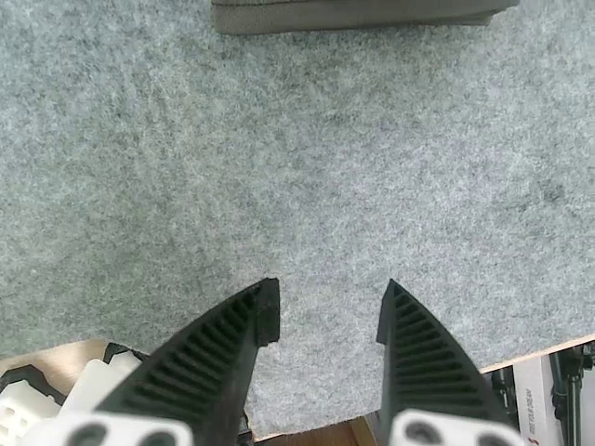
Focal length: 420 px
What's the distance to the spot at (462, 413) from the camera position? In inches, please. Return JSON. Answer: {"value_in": 3.1}
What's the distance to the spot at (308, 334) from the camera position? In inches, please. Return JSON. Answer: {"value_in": 9.4}
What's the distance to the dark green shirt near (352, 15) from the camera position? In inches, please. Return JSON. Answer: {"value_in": 7.5}
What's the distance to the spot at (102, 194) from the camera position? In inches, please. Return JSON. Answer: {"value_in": 8.0}
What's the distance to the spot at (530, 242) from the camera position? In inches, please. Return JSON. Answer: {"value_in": 9.8}
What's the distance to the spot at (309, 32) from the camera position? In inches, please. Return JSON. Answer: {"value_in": 7.9}
